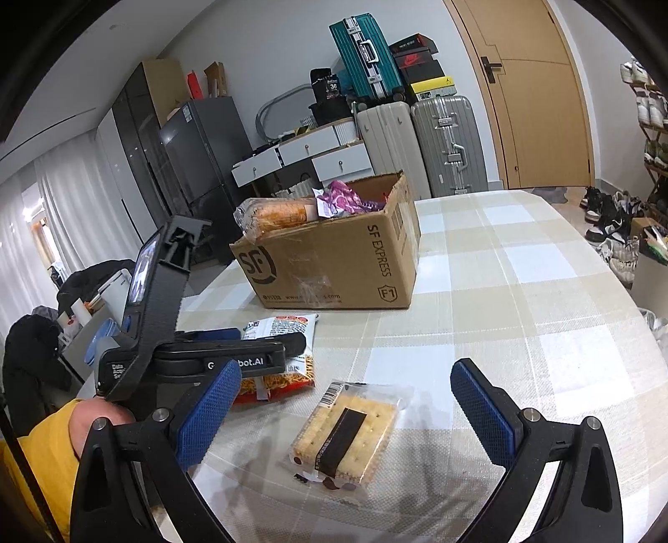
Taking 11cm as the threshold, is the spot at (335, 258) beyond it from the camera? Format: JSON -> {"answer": true}
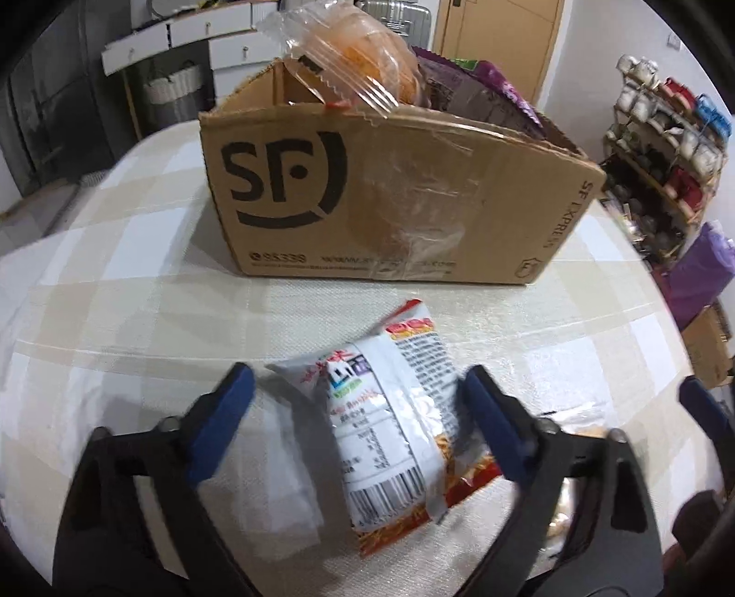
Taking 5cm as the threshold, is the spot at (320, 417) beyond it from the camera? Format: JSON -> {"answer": true}
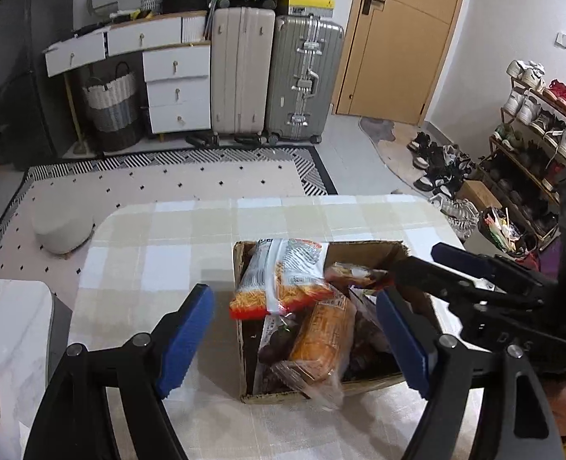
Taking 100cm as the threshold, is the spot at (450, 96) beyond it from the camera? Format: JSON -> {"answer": true}
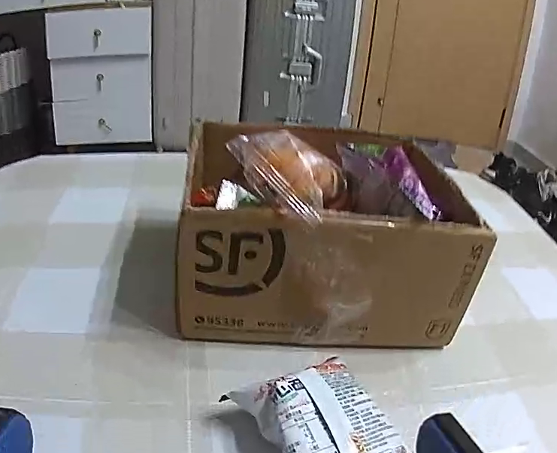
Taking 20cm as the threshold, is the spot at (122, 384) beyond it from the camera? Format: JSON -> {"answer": true}
